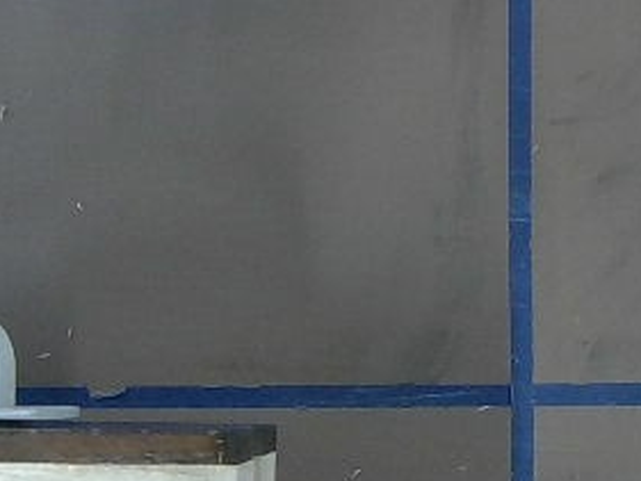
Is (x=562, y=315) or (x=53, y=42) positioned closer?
(x=562, y=315)

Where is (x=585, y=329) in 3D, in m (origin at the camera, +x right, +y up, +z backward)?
(0.115, -0.039, -0.453)

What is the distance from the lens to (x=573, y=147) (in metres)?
0.457

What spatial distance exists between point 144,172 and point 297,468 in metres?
0.146

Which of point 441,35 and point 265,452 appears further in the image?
point 441,35

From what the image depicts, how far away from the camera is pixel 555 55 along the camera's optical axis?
459mm

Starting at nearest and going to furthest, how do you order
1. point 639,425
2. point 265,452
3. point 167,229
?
1. point 265,452
2. point 639,425
3. point 167,229

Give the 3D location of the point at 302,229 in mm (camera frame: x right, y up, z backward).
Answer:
(-8, 5, -471)

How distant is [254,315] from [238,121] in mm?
85

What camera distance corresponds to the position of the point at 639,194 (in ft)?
1.482

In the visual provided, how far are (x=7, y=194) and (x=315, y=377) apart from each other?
0.513 ft

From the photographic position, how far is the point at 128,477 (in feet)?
1.172

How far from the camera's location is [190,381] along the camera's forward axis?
0.475 m

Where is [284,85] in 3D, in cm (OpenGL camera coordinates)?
(-1.5, 6.7, -47.5)

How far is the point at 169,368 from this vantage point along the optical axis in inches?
18.77

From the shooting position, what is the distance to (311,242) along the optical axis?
0.471 metres

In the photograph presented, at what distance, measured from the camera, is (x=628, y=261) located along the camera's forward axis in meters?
0.451

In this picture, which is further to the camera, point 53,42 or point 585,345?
point 53,42

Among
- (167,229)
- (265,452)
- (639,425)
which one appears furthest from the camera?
(167,229)

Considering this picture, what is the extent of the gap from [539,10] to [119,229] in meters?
0.207

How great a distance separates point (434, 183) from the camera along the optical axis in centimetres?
46.4

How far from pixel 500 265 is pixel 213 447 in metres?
0.207

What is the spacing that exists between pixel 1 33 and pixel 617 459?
328mm
